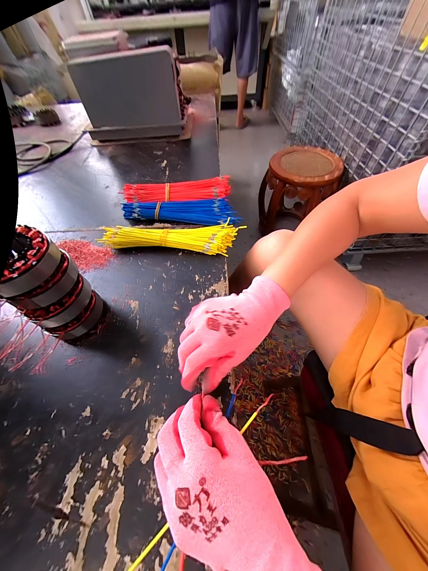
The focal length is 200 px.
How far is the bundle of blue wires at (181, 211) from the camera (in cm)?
46.6
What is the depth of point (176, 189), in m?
0.48
